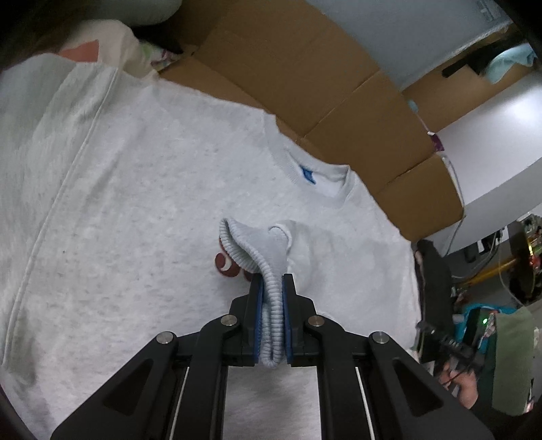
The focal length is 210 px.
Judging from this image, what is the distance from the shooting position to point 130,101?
14.3 centimetres

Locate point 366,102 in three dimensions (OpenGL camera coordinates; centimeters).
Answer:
(17.3, 23.2, -30.5)

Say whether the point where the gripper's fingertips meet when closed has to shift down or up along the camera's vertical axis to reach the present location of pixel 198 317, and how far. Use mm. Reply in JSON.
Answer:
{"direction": "down", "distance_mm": 27}

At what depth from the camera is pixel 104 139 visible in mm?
118

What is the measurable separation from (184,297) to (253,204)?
0.360 ft

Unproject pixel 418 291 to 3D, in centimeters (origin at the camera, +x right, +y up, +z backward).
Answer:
(37.3, -16.3, -41.5)

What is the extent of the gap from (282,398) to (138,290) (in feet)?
0.460

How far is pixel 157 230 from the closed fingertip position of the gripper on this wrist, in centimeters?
8.8

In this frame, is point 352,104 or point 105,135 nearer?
point 105,135

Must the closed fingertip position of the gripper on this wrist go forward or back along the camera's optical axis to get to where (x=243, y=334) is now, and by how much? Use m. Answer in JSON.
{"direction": "back", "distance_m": 0.058}

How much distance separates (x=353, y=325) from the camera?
0.225m

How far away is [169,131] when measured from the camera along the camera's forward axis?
0.546 ft

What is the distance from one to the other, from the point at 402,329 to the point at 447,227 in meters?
0.339

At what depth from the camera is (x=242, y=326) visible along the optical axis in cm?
7.7

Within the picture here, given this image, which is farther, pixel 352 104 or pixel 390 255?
pixel 390 255

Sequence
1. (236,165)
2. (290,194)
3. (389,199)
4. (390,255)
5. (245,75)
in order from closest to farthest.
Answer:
(236,165), (290,194), (245,75), (390,255), (389,199)

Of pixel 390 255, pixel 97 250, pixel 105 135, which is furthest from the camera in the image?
pixel 390 255

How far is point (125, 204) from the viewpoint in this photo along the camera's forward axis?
0.121 metres

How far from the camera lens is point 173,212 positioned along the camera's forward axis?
5.72 inches

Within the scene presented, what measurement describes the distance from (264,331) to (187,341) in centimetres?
4.1

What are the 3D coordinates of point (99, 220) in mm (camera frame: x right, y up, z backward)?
(-117, 5, -104)

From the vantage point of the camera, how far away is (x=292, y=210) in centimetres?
23.5

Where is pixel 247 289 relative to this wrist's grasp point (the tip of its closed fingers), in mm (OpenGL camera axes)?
(-20, -15, -32)

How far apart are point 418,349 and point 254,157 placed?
532 mm

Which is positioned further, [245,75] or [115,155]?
[245,75]

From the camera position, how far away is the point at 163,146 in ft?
0.515
